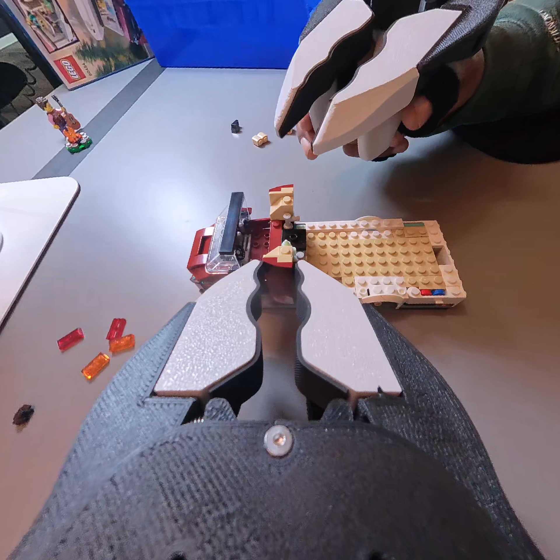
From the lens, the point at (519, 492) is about 11.5 cm away.
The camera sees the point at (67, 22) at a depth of 36.5 cm.
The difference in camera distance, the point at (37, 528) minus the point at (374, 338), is -3.8 cm.
